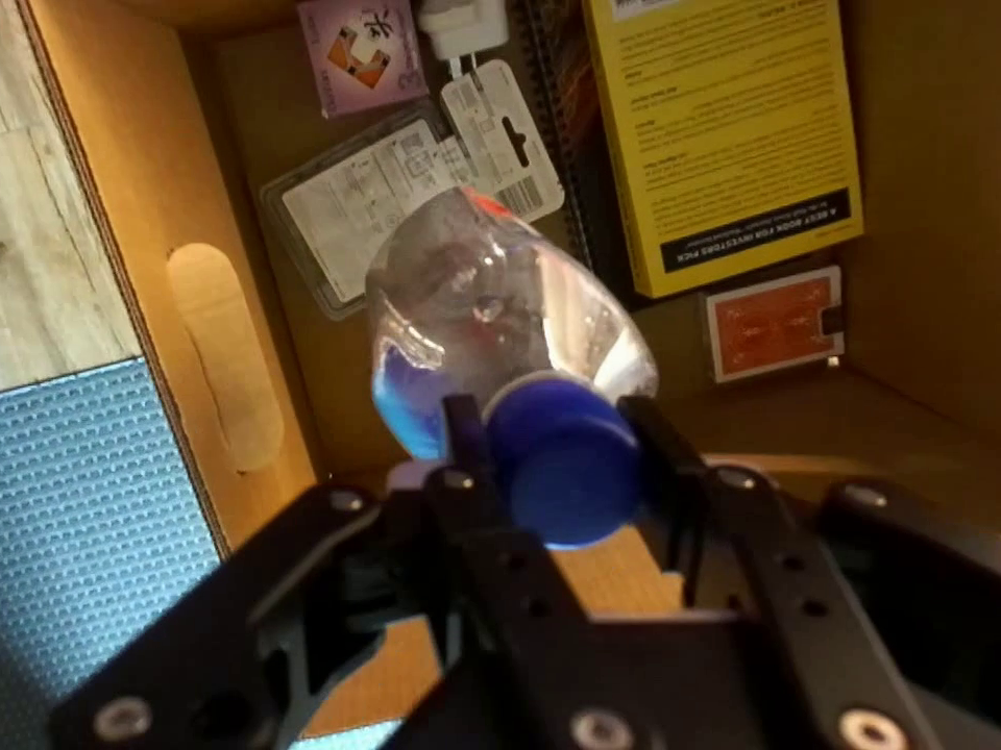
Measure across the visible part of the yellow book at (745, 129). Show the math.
Physical size ≈ 14.4 cm
Edges: (611, 149), (849, 114)
Size in the image = √((849 − 611)² + (149 − 114)²) = 241 px
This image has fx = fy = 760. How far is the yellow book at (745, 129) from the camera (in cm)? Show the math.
Distance = focal length × physical size / size in the image = 760 × 14.4 / 241 = 45.4 cm
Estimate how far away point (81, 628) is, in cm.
161.5
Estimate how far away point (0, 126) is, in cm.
130.5
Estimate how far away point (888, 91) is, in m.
0.432
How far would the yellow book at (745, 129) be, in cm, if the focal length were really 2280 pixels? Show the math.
Distance = focal length × physical size / size in the image = 2280 × 14.4 / 241 = 136.2 cm
